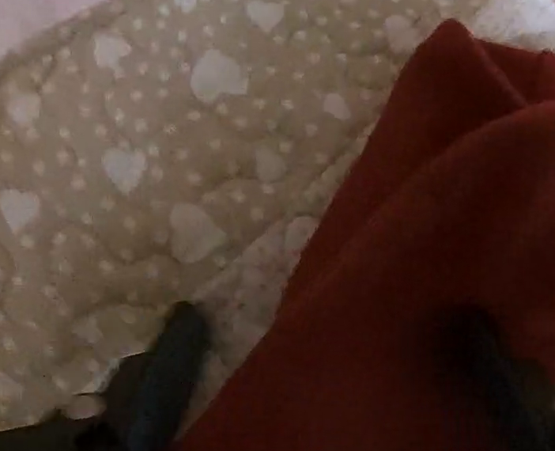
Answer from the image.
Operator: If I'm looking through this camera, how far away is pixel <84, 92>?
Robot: about 13.1cm
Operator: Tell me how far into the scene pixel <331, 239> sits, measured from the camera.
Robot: about 12.7cm
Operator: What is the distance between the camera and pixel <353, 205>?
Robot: about 12.9cm
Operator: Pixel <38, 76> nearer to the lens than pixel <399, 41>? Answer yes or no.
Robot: yes
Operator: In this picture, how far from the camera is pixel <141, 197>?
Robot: about 12.5cm
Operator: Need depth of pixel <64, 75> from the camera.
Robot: about 13.1cm
